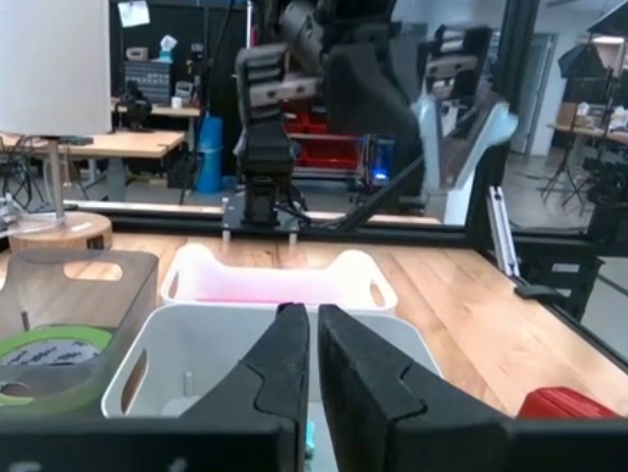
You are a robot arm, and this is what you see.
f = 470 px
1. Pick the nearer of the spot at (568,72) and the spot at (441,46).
spot at (441,46)
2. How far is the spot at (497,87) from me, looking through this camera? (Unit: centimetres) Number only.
73.3
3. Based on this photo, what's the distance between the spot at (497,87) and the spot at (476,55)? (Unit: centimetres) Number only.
43.3
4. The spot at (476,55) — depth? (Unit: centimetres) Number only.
34.3
